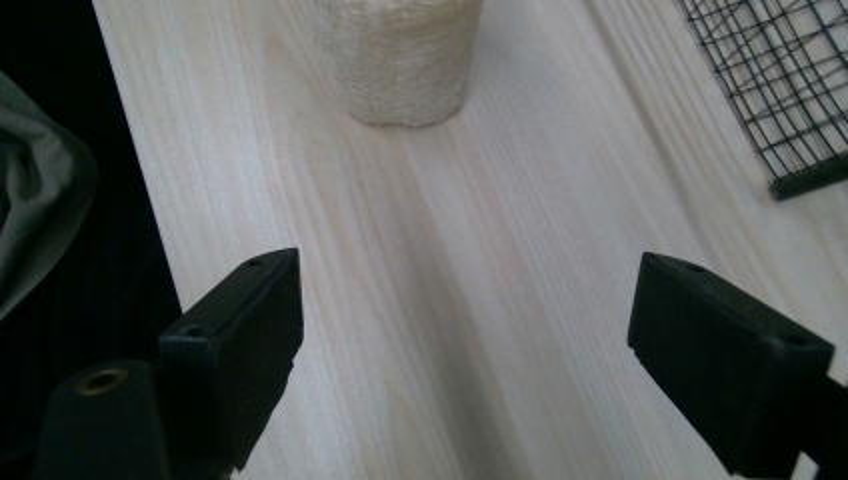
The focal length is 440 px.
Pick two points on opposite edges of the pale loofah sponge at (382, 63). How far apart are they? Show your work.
Actual size: about 5.0 cm
Edges: (329, 63), (469, 63)
Size in pixels = 469 - 329 = 140 px
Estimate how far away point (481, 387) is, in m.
0.17
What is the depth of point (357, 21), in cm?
12.3
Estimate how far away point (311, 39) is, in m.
0.19
